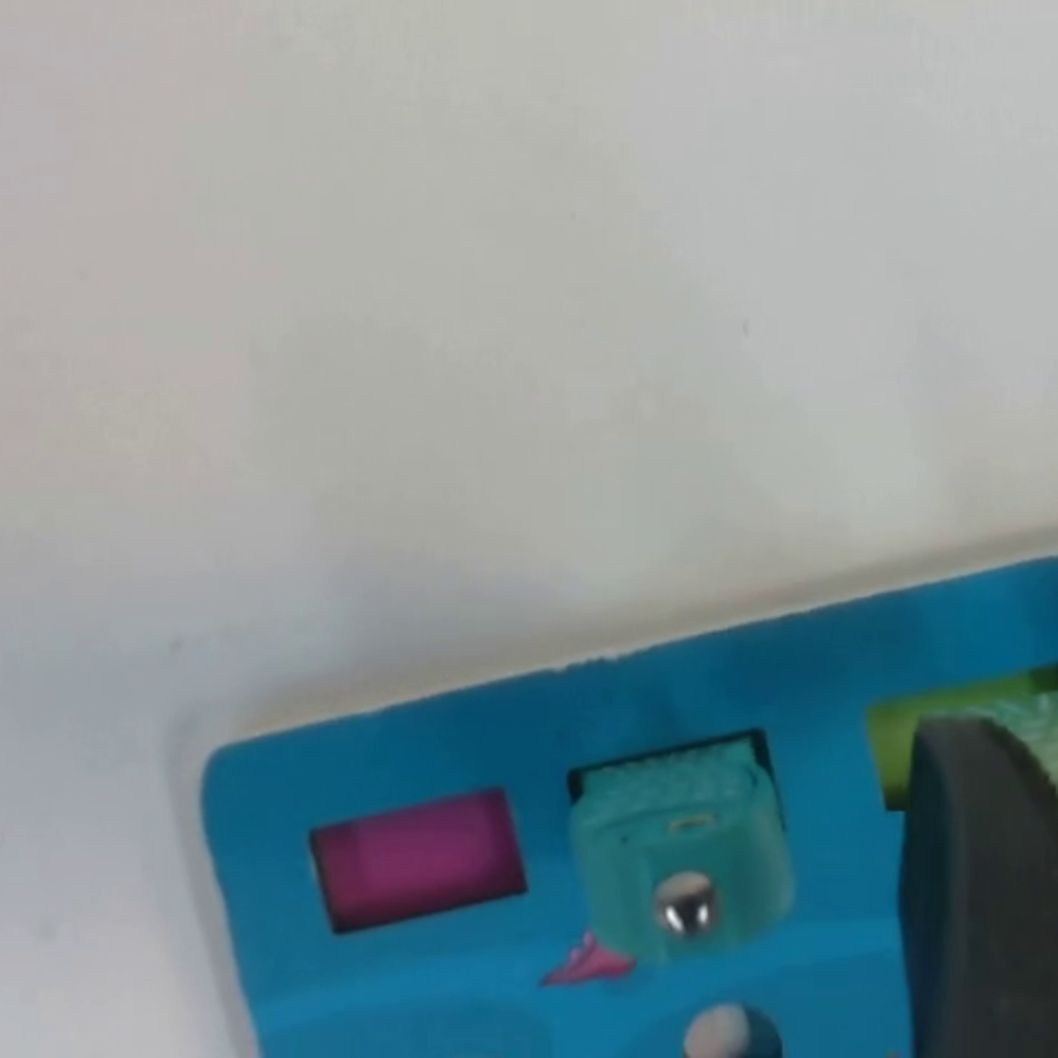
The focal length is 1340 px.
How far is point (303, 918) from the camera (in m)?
0.17
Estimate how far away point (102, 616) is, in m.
0.18
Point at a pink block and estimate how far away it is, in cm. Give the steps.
Position in the image: (433, 858)
Endpoints: (320, 883), (516, 839)
Size in the image = √((516 - 320)² + (883 - 839)²) = 201 px
Actual size ≈ 2.6 cm
Distance from the camera = focal length × actual size / size in the image = 1340 × 2.6 / 201 = 17.3 cm
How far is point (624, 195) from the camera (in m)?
0.17
